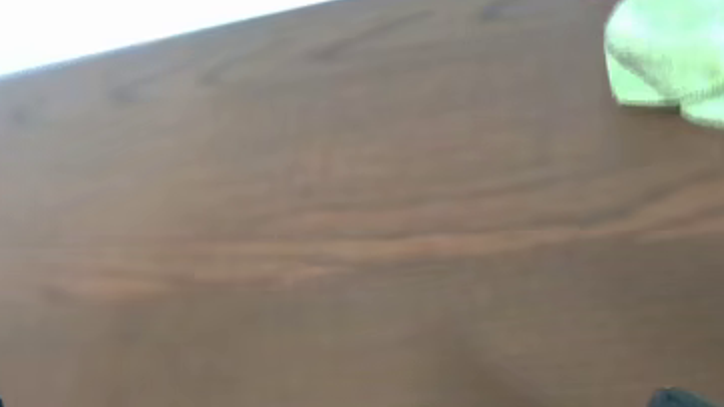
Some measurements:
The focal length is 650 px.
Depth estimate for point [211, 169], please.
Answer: 17.9in
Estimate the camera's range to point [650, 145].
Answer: 14.5in
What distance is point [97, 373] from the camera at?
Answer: 13.3in
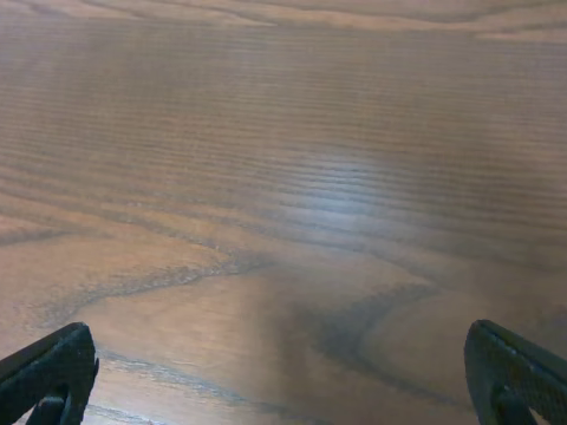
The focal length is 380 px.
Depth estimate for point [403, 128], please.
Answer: 8.9in
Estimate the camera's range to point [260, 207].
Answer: 8.2in
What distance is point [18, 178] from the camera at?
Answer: 8.9in
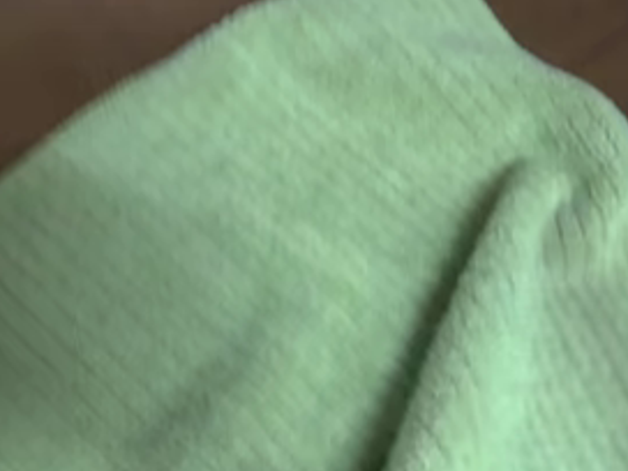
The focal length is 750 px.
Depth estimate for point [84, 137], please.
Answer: 10.1in
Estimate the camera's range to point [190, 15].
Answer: 11.6in
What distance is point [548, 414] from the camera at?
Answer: 10.7in
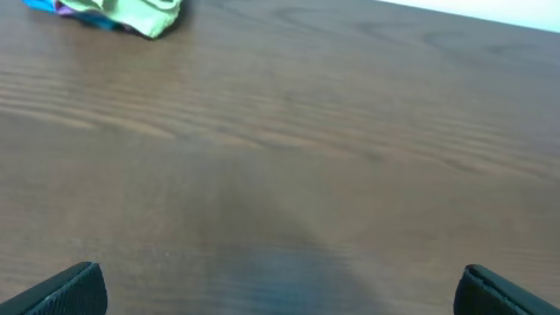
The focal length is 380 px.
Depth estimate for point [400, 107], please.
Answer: 15.6in
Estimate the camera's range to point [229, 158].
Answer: 12.0in
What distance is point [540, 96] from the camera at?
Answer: 18.6in
